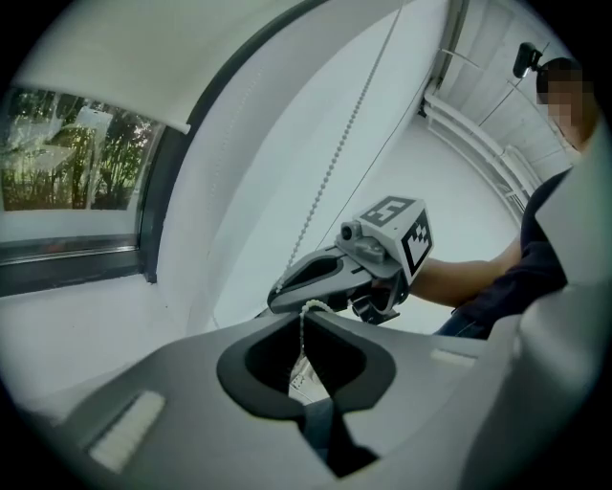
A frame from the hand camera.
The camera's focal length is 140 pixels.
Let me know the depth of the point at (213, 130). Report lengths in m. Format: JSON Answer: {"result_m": 0.218}
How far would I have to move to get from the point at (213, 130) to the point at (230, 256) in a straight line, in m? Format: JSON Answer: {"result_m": 0.269}
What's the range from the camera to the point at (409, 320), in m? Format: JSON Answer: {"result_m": 1.352}
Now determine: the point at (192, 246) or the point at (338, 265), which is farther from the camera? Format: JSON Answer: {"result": "point at (192, 246)"}
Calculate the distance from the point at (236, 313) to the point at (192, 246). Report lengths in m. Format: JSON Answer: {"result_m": 0.505}
